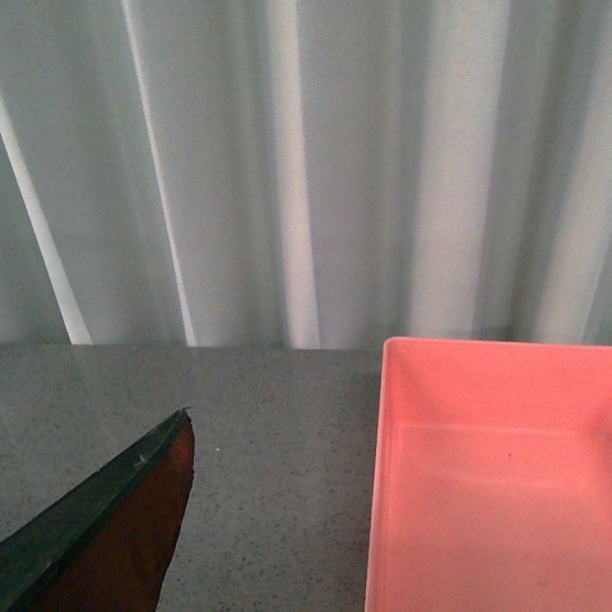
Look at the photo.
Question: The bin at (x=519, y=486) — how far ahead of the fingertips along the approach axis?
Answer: Approximately 0.247 m.

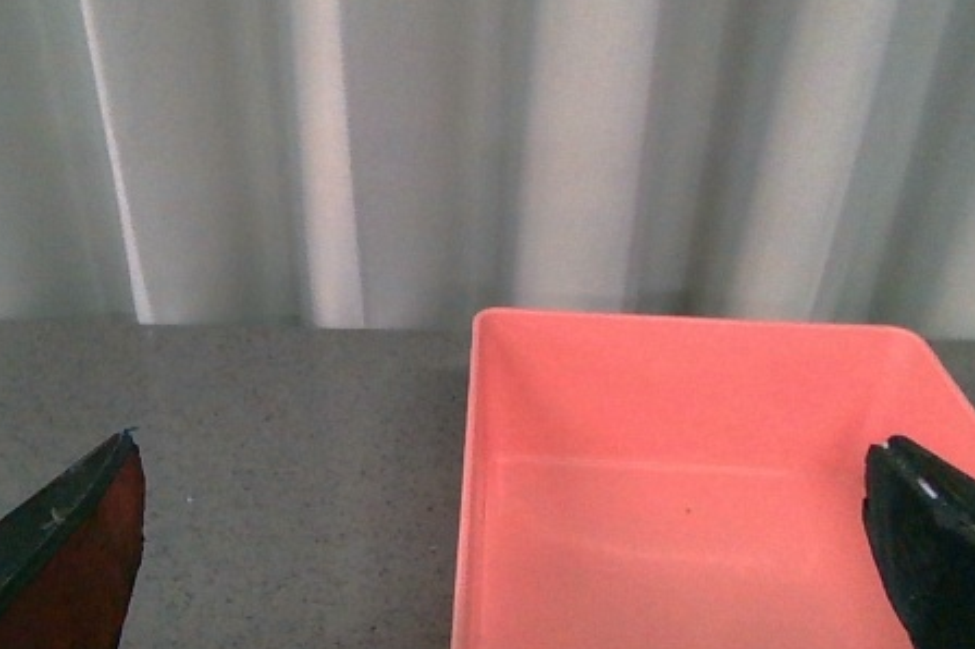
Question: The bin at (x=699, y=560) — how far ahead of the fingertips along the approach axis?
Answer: Approximately 0.248 m.

